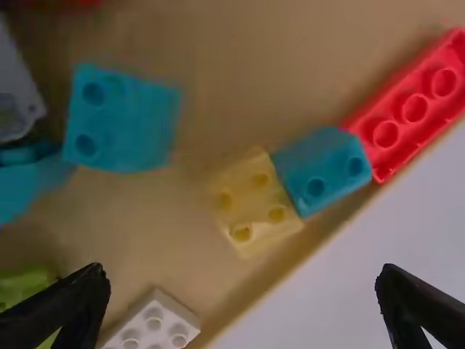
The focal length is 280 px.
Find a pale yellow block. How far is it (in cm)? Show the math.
Pixel: (256, 214)
Endpoints: (217, 220), (282, 187)
Size in the image = √((282 − 217)² + (220 − 187)²) = 73 px
Real size ≈ 3.0 cm
Distance from the camera = focal length × real size / size in the image = 280 × 3.0 / 73 = 11.5 cm
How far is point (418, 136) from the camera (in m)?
0.13
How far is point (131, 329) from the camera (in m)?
0.14
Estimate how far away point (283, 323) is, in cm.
16.4
